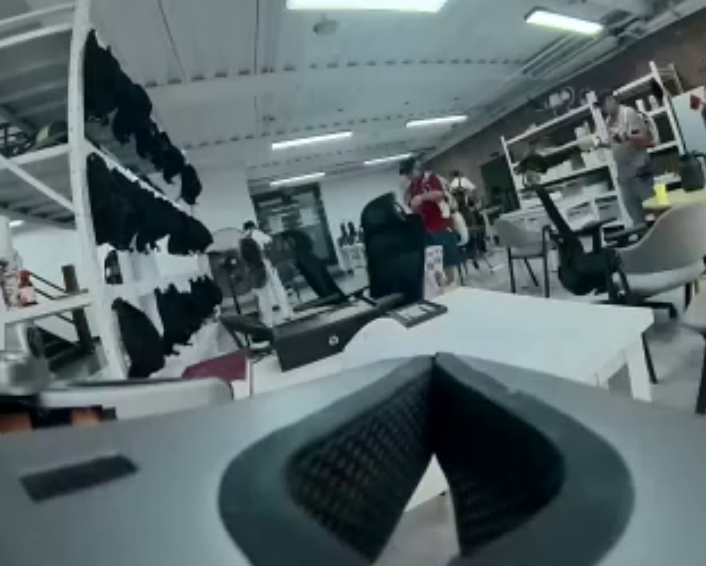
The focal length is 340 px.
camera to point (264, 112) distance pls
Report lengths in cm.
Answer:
409.7 centimetres
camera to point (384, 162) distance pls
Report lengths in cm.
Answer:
498.0 centimetres
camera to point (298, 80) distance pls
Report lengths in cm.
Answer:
338.8 centimetres
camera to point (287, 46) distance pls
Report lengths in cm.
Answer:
275.7 centimetres
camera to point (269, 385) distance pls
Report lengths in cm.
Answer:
70.3 centimetres
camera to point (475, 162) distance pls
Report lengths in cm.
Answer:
500.4 centimetres
